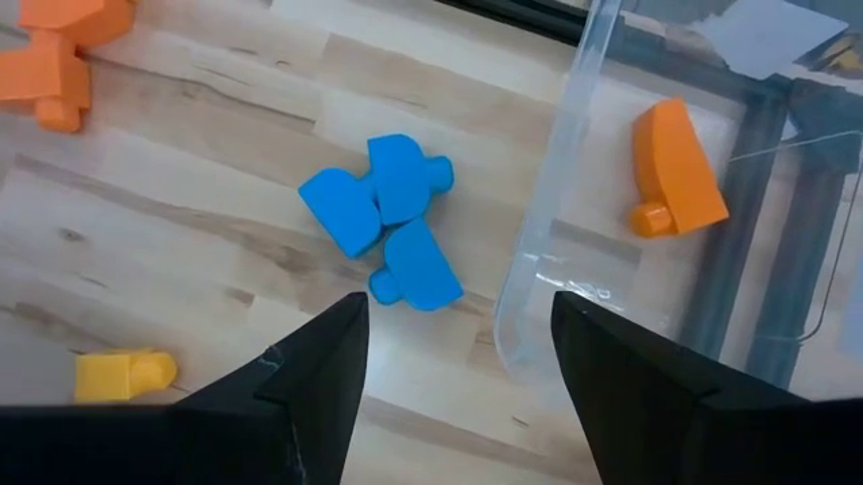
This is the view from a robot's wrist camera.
Operator: To make space for a caption beside the small yellow block at pixel column 117, row 375, away from the orange block at pixel column 681, row 208, should the image be padded on the right or left edge?
Robot: left
Operator: A crop window starts centred on the image; to move it farther from the orange block at pixel column 681, row 208, should it slide left or right?
Robot: left
Operator: Moving the long blue block at pixel column 406, row 177 only sideways to close the gap with the small yellow block at pixel column 117, row 375, does it go right or left?
Robot: left
Operator: If a level laser beam moves upward across the image from its bottom, which of the small yellow block at pixel column 117, row 375 or the orange block at pixel column 681, row 208 does it cross first?
Robot: the small yellow block
